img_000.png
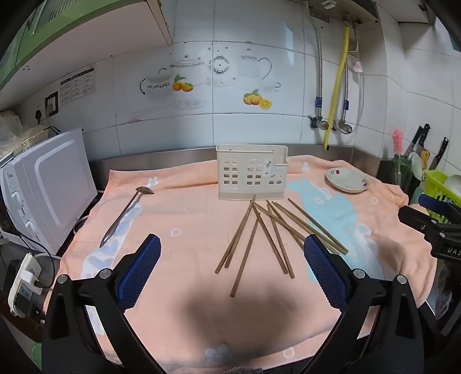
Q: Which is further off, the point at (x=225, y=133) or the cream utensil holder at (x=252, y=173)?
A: The point at (x=225, y=133).
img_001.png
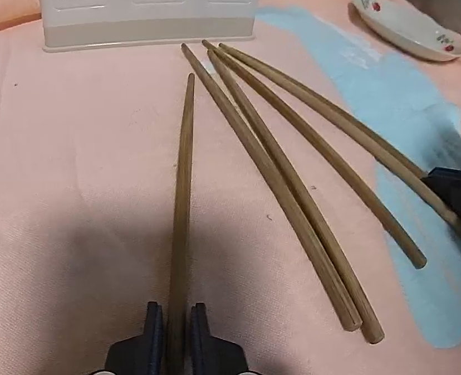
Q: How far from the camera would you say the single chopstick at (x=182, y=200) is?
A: 6.3 in.
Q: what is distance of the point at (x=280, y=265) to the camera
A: 5.8 in.
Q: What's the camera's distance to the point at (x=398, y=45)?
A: 15.6 in.
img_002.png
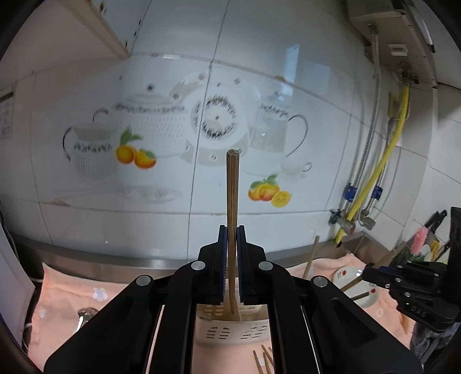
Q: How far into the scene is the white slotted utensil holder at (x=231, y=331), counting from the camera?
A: 8.3 in.
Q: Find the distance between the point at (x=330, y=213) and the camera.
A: 16.8 in.
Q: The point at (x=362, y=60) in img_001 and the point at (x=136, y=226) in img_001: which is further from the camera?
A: The point at (x=362, y=60) in img_001.
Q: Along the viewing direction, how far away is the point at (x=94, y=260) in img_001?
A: 5.1 in.
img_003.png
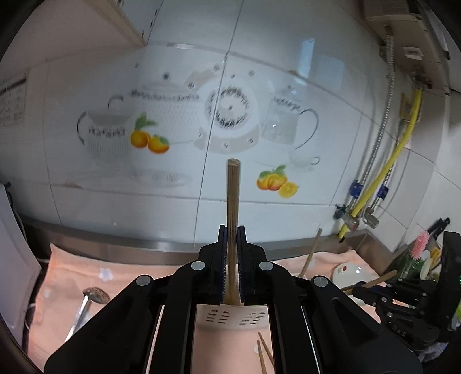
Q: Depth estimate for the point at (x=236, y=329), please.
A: 10.7 in.
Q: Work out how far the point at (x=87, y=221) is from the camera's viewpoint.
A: 10.9 in.
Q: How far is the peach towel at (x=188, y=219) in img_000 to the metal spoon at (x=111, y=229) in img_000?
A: 7.8 in.
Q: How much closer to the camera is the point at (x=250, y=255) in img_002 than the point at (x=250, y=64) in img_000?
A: 15.3 in.
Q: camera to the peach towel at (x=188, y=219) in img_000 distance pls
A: 16.4 in.
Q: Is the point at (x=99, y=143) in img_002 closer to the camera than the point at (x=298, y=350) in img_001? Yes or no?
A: No.
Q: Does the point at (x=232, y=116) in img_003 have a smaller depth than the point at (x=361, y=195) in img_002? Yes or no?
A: Yes.
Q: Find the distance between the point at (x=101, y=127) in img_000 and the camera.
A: 18.2 in.
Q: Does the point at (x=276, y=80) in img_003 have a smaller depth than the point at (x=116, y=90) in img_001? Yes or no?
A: No.
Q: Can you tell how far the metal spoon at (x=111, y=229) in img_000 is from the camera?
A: 13.8 in.
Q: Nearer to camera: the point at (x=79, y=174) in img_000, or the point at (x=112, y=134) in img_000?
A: The point at (x=79, y=174) in img_000.
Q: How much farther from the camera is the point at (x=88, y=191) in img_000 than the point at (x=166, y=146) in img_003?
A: 6.9 in.
